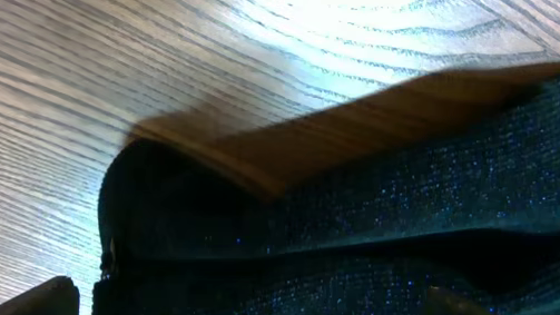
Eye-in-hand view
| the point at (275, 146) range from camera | 199 millimeters. |
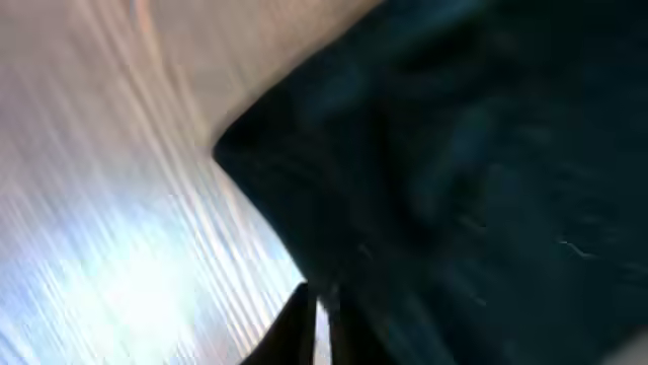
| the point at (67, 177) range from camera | 201 millimeters. |
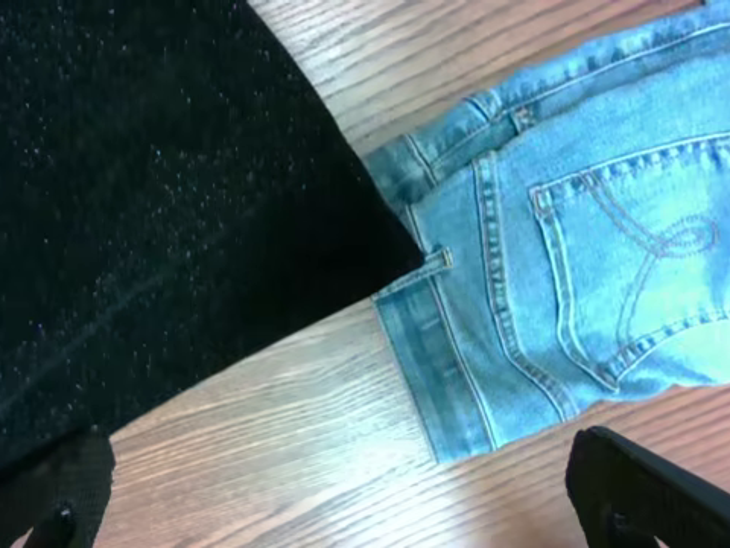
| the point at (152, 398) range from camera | 317 millimeters. |
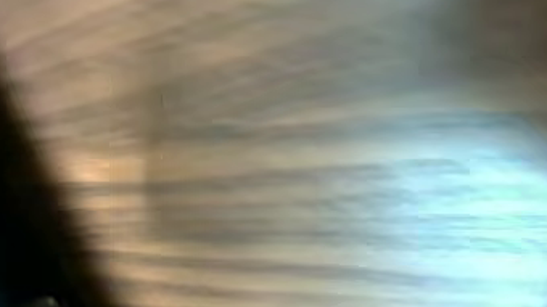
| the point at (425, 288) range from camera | 104 millimeters. |
